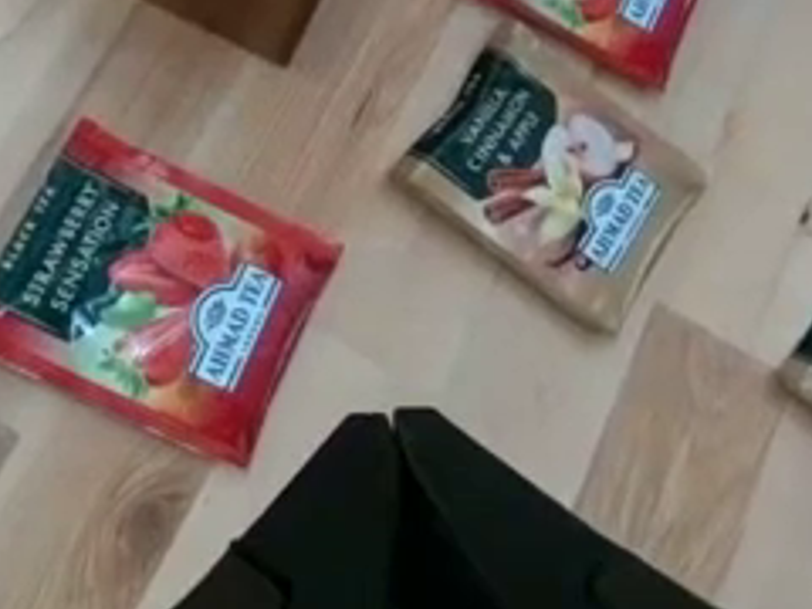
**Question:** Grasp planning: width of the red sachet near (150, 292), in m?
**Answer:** 0.073 m wide.

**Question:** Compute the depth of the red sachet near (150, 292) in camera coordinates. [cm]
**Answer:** Depth: 27.2 cm.

